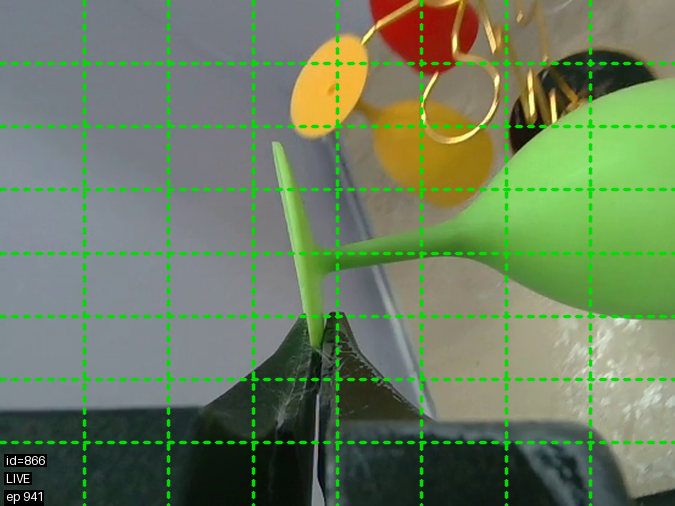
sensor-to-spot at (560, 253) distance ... 140 millimetres
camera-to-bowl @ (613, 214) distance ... 131 millimetres
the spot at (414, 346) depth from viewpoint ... 602 millimetres
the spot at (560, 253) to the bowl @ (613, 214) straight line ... 18 millimetres
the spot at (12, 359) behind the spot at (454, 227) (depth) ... 175 millimetres
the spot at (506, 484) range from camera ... 31 millimetres
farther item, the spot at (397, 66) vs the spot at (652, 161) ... the spot at (397, 66)
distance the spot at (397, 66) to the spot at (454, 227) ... 611 millimetres
